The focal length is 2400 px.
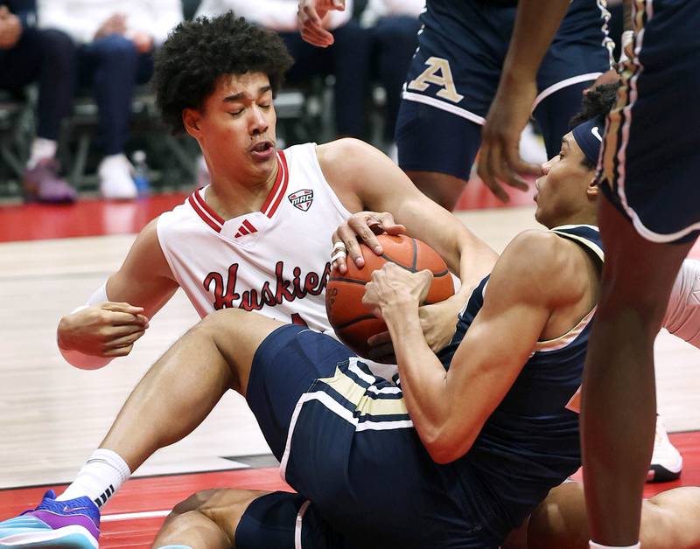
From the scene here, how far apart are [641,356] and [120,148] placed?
594 inches

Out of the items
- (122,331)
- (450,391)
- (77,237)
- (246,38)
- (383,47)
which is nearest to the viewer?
(450,391)

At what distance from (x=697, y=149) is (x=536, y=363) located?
119cm

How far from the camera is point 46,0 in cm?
1902

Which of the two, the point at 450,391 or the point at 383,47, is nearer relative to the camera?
the point at 450,391

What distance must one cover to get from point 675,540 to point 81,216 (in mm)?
12460

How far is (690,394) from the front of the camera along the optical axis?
8.57 m

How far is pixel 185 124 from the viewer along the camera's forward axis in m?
7.56

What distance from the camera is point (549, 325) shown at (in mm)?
4989

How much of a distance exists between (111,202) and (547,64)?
11.4 m

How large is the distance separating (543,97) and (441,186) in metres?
0.62

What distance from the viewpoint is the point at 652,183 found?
13.2ft

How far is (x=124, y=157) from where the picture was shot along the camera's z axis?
19342 millimetres

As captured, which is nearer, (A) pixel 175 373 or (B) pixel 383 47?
(A) pixel 175 373

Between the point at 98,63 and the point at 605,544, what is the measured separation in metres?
14.8

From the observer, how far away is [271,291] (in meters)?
6.99

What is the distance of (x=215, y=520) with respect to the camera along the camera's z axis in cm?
575

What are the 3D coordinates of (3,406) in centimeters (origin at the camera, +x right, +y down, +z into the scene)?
(-127, 48, 882)

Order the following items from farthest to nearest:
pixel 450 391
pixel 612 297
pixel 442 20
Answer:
pixel 442 20 > pixel 450 391 > pixel 612 297

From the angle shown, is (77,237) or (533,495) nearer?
(533,495)

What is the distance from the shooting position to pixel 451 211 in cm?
866

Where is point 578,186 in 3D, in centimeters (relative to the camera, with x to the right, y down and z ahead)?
(53, -20, 555)

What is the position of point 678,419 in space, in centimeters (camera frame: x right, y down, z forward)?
(110, 49, 806)
